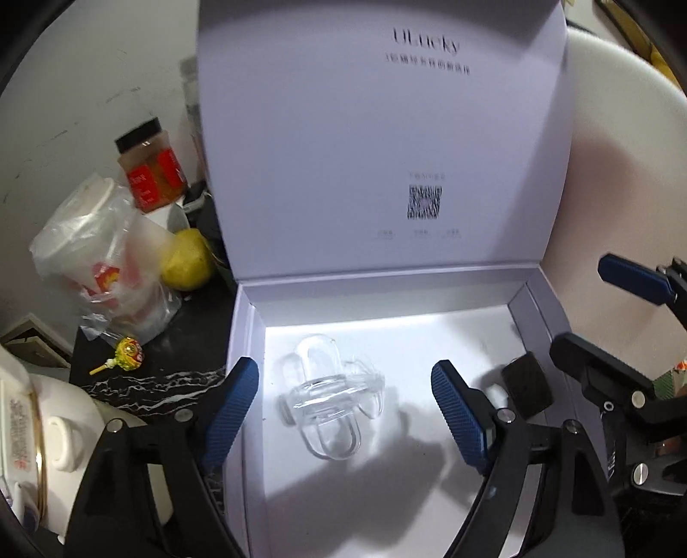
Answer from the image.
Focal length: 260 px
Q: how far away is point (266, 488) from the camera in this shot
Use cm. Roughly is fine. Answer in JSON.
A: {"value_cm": 13}
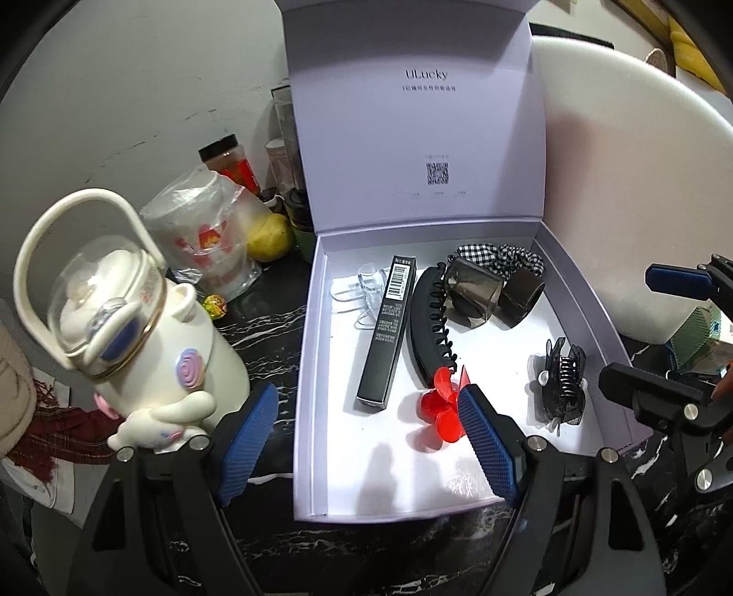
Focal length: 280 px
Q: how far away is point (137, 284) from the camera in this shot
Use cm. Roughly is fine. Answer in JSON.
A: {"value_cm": 10}
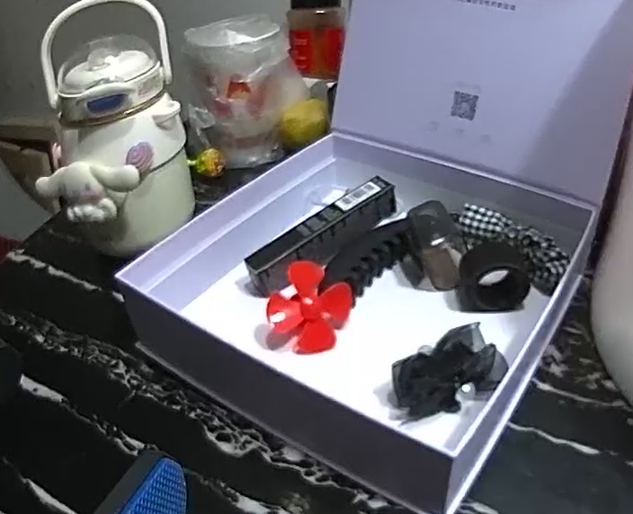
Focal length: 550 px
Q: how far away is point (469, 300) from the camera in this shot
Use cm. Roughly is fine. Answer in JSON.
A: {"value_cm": 34}
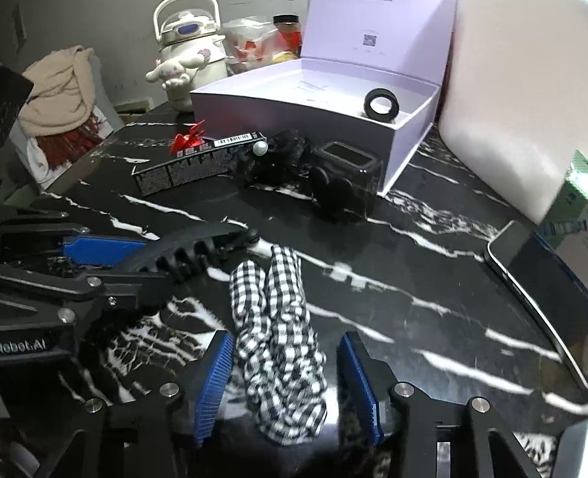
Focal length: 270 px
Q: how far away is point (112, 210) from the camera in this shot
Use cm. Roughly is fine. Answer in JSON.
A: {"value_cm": 21}
